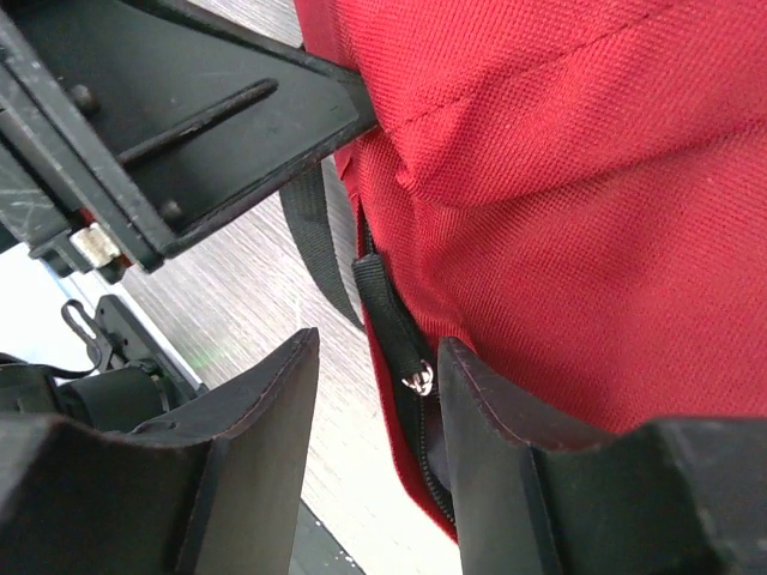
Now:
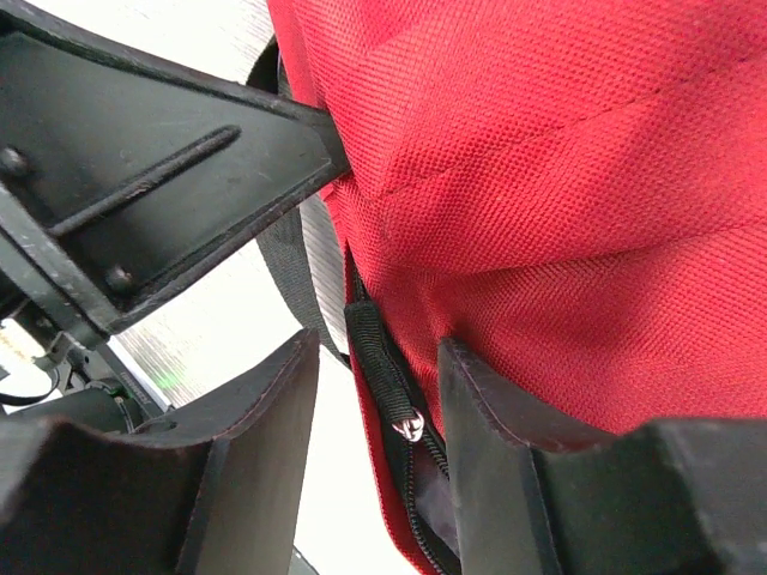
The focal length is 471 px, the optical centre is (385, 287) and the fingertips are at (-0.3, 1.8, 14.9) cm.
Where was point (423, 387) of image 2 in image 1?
[431, 336]
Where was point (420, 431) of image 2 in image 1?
[429, 385]
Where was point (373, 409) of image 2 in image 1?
[383, 365]
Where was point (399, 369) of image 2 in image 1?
[406, 322]
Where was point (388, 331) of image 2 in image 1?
[395, 282]
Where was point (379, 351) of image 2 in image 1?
[386, 305]
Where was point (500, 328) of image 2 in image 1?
[507, 263]
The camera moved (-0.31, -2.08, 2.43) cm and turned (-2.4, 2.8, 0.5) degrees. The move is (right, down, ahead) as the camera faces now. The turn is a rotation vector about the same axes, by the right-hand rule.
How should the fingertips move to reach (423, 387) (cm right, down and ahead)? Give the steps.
Same point in image 1: (431, 336)
Lens distortion: small
Without the rotation = (431, 336) rotated by (2.4, -2.8, -0.5) degrees = (408, 316)
Parallax in y = 316 − 387 = -71 px
Pixels from centre = 316 − 287 = 29 px
Depth = (focal length × move down − pixels from centre × move ahead) ÷ parallax = (471 × (-2.08) − 29 × 2.43) ÷ (-71) = (-979.68 − 70.47) ÷ (-71) = -1050.15 ÷ (-71) = 14.8 cm
Right of the camera = (x − centre x) × depth ÷ focal length = (423 − 385) × 14.8 ÷ 471 = 1.2 cm
Down from the camera = (y − centre y) × depth ÷ focal length = (387 − 287) × 14.8 ÷ 471 = 3.1 cm
From the fingertips = (right, down, depth) − fingertips = (1.2, 3.1, 14.8) − (-0.3, 1.8, 14.9) = (1.5, 1.3, -0.1) cm
Between the fingers? yes
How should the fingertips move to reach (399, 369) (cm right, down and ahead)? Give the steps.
Same point in image 1: (406, 322)
Lens distortion: small
Without the rotation = (406, 322) rotated by (2.4, -2.8, -0.5) degrees = (383, 302)
Parallax in y = 302 − 369 = -67 px
Pixels from centre = 302 − 287 = 15 px
Depth = (focal length × move down − pixels from centre × move ahead) ÷ parallax = (471 × (-2.08) − 15 × 2.43) ÷ (-67) = (-979.68 − 36.45) ÷ (-67) = -1016.13 ÷ (-67) = 15.2 cm
Right of the camera = (x − centre x) × depth ÷ focal length = (399 − 385) × 15.2 ÷ 471 = 0.5 cm
Down from the camera = (y − centre y) × depth ÷ focal length = (369 − 287) × 15.2 ÷ 471 = 2.6 cm
From the fingertips = (right, down, depth) − fingertips = (0.5, 2.6, 15.2) − (-0.3, 1.8, 14.9) = (0.8, 0.8, 0.3) cm
Between the fingers? yes
